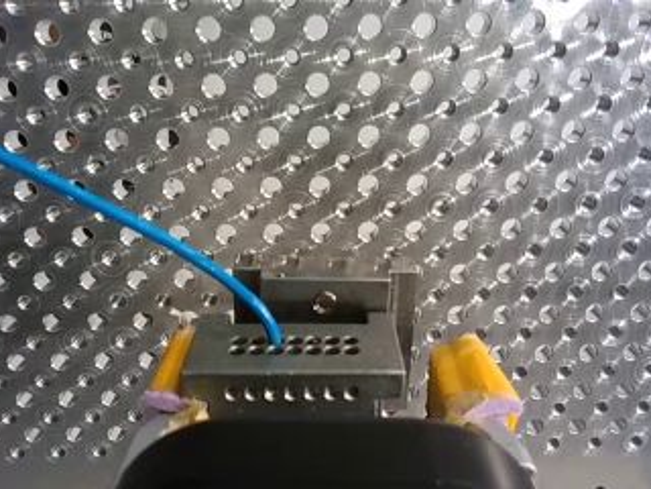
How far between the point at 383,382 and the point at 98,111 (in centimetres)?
17.5

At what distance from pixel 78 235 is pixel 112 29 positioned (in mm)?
84

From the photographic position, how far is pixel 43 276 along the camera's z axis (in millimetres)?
264

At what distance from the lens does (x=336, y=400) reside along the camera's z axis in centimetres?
11.9

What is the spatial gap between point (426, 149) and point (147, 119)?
111mm

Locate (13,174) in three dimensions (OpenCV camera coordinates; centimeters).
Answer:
(-12.6, -2.8, 24.8)

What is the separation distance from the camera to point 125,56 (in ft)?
0.765

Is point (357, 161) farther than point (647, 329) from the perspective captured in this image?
No

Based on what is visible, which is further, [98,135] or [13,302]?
[13,302]

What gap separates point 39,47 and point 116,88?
0.031 meters

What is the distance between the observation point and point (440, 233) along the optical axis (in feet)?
0.848

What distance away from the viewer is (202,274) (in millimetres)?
264

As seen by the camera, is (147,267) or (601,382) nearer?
(147,267)

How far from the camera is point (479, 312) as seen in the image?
271mm

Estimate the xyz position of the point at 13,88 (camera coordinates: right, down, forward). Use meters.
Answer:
(-0.120, -0.060, 0.238)

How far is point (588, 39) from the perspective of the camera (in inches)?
9.20

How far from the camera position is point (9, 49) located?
232 mm

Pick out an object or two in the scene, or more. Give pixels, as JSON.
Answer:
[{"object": "grey connector block", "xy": [298, 357]}, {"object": "blue cable", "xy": [88, 198]}]
